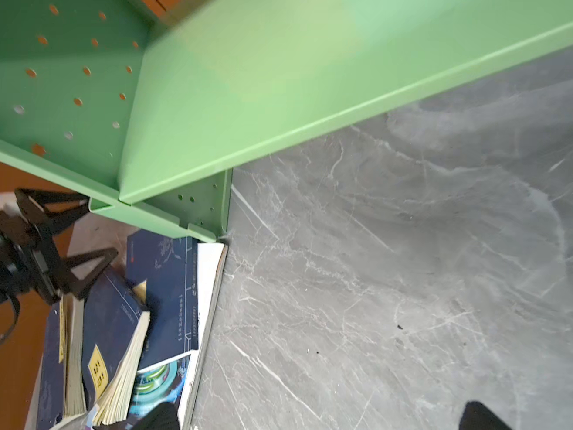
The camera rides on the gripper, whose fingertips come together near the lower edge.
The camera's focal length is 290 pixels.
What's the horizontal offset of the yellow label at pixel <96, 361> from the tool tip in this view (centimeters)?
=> About 28.8 centimeters left.
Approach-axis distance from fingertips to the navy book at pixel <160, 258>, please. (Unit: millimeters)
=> Approximately 278 millimeters.
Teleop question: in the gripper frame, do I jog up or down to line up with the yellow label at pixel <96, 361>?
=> It's down in the gripper's frame.
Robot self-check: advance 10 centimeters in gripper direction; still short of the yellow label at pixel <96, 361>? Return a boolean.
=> True
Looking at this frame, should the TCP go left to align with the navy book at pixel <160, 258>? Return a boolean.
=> True
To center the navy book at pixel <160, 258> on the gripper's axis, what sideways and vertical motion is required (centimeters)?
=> Move the gripper 20.1 centimeters left and 9.5 centimeters down.
